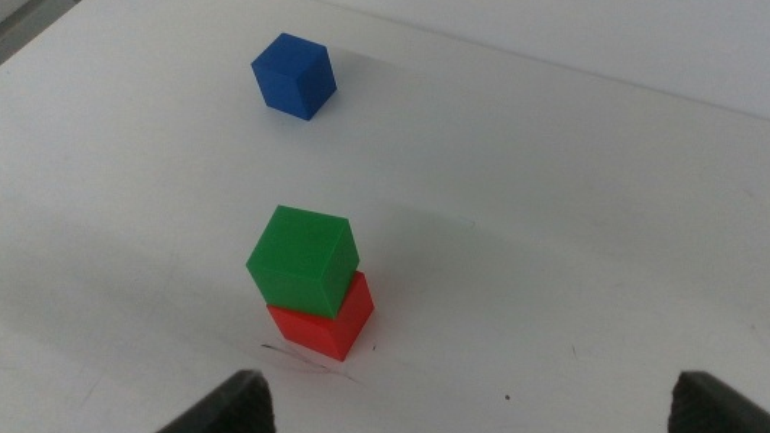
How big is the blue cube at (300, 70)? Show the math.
Real span ≈ 8.2 cm
Edges: (267, 104), (325, 46)
Span in pixels = √((325 - 267)² + (104 - 46)²) = 82 px
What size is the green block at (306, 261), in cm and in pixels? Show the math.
Real span ≈ 6.9 cm
Edges: (254, 249), (354, 272)
Span in pixels = √((354 - 254)² + (272 - 249)²) = 103 px
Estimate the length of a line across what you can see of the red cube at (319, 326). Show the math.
Real span ≈ 6.8 cm
Edges: (287, 339), (374, 306)
Span in pixels = √((374 - 287)² + (339 - 306)²) = 93 px
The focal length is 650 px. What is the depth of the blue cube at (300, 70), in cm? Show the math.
Depth = focal length · real span / span in pixels = 650 · 8.2 / 82 = 65.0 cm
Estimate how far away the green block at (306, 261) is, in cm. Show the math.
Depth = focal length · real span / span in pixels = 650 · 6.9 / 103 = 43.5 cm
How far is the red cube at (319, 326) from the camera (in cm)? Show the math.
Depth = focal length · real span / span in pixels = 650 · 6.8 / 93 = 47.5 cm
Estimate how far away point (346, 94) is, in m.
0.654
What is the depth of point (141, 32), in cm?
74.8
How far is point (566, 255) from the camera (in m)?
0.519
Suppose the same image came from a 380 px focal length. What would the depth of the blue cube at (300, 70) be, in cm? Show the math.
Depth = focal length · real span / span in pixels = 380 · 8.2 / 82 = 38.0 cm
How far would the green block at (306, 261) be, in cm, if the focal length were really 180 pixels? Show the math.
Depth = focal length · real span / span in pixels = 180 · 6.9 / 103 = 12.1 cm
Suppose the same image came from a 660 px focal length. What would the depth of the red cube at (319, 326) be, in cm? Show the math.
Depth = focal length · real span / span in pixels = 660 · 6.8 / 93 = 48.3 cm
